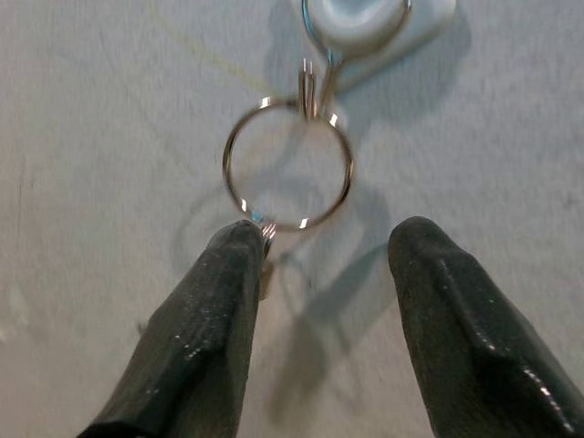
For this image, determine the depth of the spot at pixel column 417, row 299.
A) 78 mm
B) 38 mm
A) 78 mm
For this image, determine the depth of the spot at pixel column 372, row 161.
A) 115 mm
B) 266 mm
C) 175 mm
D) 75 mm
A) 115 mm
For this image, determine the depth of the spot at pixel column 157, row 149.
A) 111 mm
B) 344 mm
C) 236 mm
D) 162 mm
D) 162 mm
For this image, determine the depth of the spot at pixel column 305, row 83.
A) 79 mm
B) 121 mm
B) 121 mm
